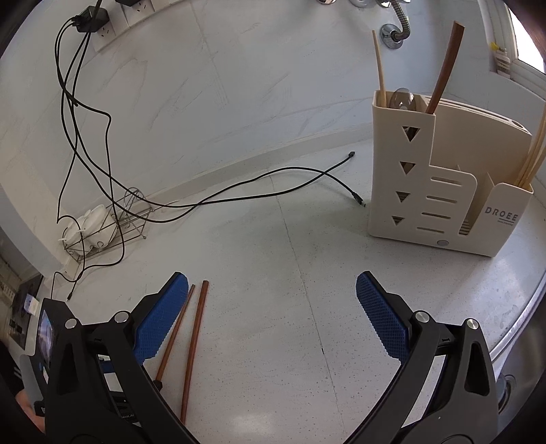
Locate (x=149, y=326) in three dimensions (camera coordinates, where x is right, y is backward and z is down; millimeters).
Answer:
(-49, -65, 45)

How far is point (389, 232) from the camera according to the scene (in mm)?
232

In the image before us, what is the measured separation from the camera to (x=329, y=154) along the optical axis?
423 mm

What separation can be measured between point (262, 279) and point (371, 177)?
253mm

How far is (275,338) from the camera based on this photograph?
19.8cm

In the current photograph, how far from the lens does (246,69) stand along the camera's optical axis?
31.4 centimetres

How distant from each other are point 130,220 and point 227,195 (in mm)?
266

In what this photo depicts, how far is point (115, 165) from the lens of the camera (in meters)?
0.375

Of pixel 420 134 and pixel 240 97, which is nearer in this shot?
pixel 420 134

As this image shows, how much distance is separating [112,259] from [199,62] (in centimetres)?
45.6

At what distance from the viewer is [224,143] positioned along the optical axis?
0.406m

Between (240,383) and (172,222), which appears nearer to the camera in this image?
(240,383)

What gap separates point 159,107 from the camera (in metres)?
0.325

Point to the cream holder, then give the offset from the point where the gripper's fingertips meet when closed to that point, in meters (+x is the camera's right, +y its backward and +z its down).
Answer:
(430, 191), offset (0.158, -0.036, -0.061)

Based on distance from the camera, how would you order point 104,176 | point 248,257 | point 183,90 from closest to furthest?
point 248,257 < point 183,90 < point 104,176

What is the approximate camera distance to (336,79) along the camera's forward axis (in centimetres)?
34.5

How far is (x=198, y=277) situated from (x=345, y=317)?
208 millimetres

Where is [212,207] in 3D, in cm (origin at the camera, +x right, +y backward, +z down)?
(-11.4, -39.8, -1.5)
